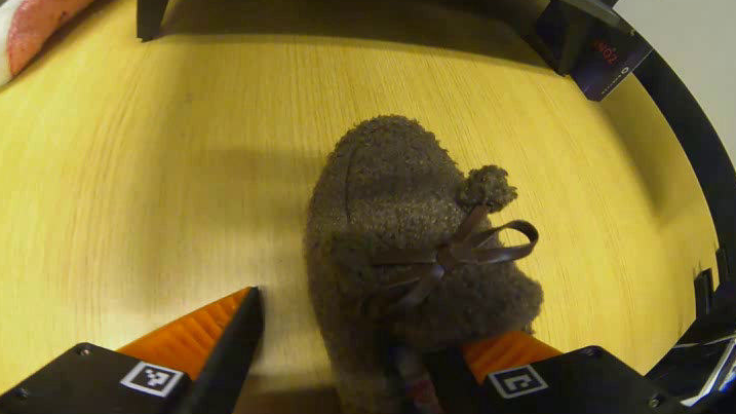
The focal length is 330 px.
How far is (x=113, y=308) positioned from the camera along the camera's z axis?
124 millimetres

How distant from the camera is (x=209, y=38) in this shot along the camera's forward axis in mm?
205

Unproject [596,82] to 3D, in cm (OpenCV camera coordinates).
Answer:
(29.8, -16.3, 31.5)

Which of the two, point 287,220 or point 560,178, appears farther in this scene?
point 560,178

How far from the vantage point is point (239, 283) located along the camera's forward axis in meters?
0.152

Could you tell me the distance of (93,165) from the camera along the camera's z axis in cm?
14.5

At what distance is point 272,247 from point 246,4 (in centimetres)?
25.2

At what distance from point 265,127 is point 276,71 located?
0.058 m

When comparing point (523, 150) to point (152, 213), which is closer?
point (152, 213)

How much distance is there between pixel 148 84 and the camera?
175 mm

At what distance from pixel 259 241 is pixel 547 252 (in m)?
0.191

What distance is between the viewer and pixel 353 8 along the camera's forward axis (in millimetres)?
269

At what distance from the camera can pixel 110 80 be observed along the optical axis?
16.6 centimetres

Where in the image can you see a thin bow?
(419, 259)

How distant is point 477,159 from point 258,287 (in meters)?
0.173

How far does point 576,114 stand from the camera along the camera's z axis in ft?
1.023

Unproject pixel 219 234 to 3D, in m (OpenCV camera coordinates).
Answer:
(-0.076, 0.018, 0.158)

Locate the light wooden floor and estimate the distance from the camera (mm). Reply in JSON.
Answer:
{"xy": [92, 179], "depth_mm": 143}

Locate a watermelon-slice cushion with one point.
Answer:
[42,9]

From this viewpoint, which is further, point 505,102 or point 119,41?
point 505,102
